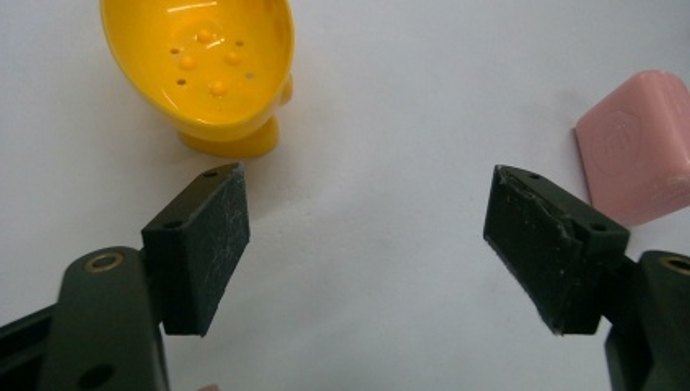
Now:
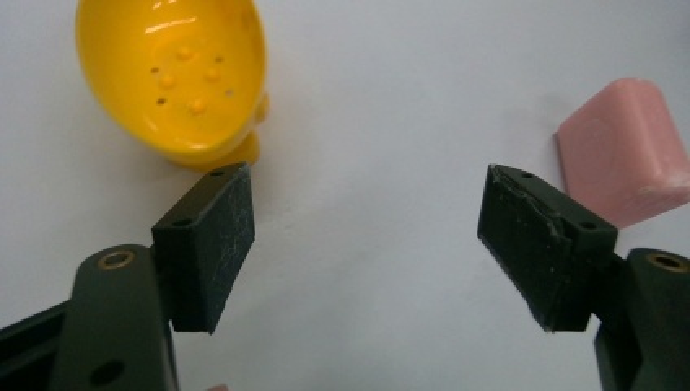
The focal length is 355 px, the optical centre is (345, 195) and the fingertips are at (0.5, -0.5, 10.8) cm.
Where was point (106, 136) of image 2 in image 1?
[122, 117]
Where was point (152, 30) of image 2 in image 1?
[173, 10]
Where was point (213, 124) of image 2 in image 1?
[235, 105]
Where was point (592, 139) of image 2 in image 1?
[615, 131]
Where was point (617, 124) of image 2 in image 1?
[642, 115]
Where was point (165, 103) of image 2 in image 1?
[185, 84]
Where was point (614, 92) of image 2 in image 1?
[638, 83]
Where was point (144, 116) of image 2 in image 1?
[164, 93]
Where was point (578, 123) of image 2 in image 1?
[599, 116]
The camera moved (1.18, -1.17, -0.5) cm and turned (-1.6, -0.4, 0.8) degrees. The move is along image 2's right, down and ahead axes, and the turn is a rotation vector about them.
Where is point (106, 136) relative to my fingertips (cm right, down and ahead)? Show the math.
In image 1: (122, 117)
Lens distortion: small
Corrected for the turn = (122, 117) rotated by (1.6, 0.4, -0.8) degrees = (123, 110)
Disparity in y = 110 − 136 = -26 px
Pixels from centre = 110 − 195 = -85 px
Depth = (focal length × move down − pixels from centre × move ahead) / disparity = (355 × (-1.17) − (-85) × (-0.5)) / (-26) = (-415.35 − 42.5) / (-26) = -457.85 / (-26) = 17.6 cm
Right of the camera ≈ -12.0 cm
Down from the camera ≈ -3.0 cm
From the fingertips = (right, down, depth) − fingertips = (-12.0, -3.0, 17.6) − (0.5, -0.5, 10.8) = (-12.5, -2.5, 6.8) cm
Between the fingers? no
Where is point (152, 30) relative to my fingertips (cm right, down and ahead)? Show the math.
In image 1: (173, 10)
Lens distortion: small
Corrected for the turn = (173, 10) rotated by (1.6, 0.4, -0.8) degrees = (171, 0)
Disparity in y = 0 − 30 = -30 px
Pixels from centre = 0 − 195 = -195 px
Depth = (focal length × move down − pixels from centre × move ahead) / disparity = (355 × (-1.17) − (-195) × (-0.5)) / (-30) = (-415.35 − 97.5) / (-30) = -512.85 / (-30) = 17.1 cm
Right of the camera ≈ -9.4 cm
Down from the camera ≈ -8.1 cm
From the fingertips = (right, down, depth) − fingertips = (-9.4, -8.1, 17.1) − (0.5, -0.5, 10.8) = (-9.9, -7.6, 6.3) cm
Between the fingers? no
